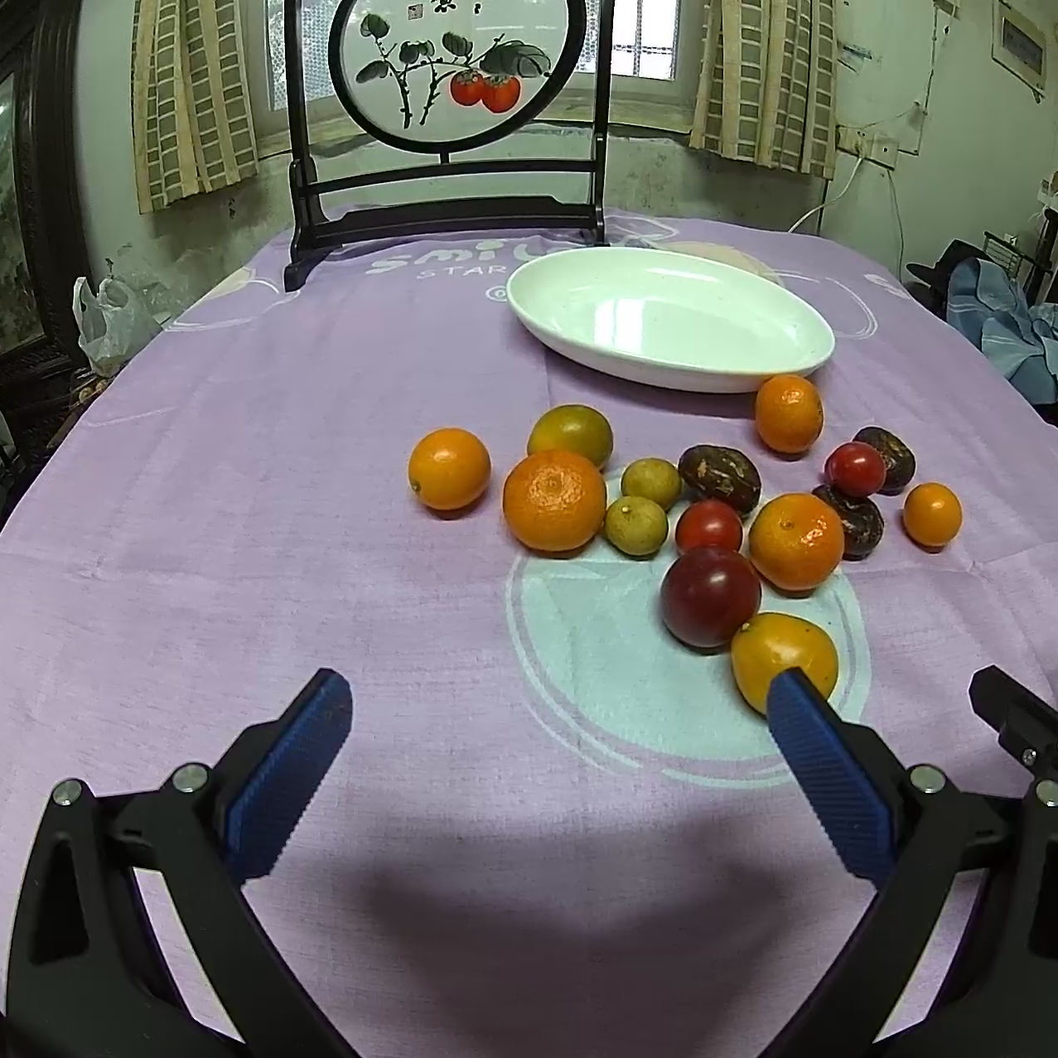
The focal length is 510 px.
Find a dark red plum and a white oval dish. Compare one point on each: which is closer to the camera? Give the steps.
Dark red plum: at (708, 595), depth ≈ 17.3 cm
White oval dish: at (670, 320), depth ≈ 38.4 cm
Comparison: 17.3 < 38.4
Answer: dark red plum
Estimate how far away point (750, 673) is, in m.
0.160
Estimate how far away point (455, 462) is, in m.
0.220
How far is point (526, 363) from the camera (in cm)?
32.7
